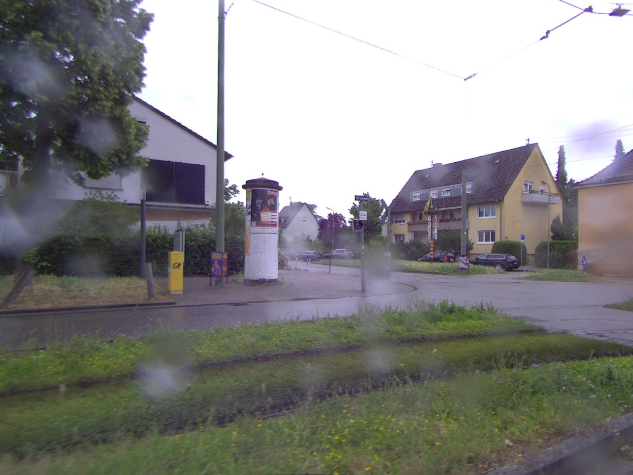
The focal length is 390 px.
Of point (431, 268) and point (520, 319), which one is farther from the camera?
point (431, 268)

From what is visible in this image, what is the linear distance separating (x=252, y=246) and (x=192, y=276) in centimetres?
332

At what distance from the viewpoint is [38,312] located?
9.06 metres

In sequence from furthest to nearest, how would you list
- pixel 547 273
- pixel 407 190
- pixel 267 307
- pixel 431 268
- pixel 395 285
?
pixel 407 190, pixel 431 268, pixel 547 273, pixel 395 285, pixel 267 307

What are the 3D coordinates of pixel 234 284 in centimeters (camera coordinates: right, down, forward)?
(-308, 169, 1451)

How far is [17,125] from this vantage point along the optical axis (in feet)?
44.2

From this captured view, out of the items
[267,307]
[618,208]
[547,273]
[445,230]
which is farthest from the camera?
[445,230]

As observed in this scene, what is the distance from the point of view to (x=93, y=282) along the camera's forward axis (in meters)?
12.9

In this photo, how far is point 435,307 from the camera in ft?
24.8

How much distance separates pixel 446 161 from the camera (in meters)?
55.7

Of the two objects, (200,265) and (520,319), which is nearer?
(520,319)

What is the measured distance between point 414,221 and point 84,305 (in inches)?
1872

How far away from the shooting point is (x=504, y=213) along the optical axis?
42522 millimetres

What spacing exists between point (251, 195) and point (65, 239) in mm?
7862

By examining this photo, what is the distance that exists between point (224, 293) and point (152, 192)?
1250 cm

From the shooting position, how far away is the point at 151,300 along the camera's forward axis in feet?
34.2

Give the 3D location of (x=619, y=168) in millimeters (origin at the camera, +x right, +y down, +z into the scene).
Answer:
(23766, -5167, 30645)

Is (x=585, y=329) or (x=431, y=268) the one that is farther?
(x=431, y=268)

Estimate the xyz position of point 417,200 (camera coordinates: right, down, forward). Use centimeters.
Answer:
(1369, -483, 5289)

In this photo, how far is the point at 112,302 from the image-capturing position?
9.95 m

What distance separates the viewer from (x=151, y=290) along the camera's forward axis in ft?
39.3

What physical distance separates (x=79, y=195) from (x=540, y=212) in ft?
153

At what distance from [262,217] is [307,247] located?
1824 inches
